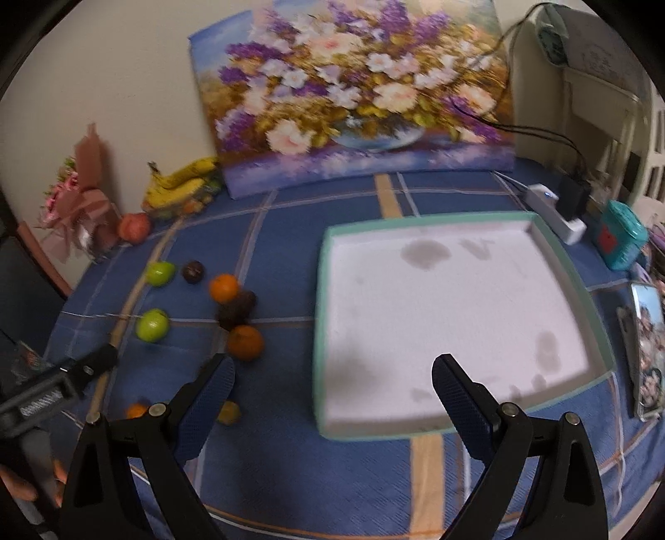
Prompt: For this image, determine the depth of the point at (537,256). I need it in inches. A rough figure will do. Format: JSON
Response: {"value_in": 10}

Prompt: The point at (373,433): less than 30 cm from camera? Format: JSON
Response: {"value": true}

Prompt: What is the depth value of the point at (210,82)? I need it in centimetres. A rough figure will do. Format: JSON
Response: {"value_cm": 33}

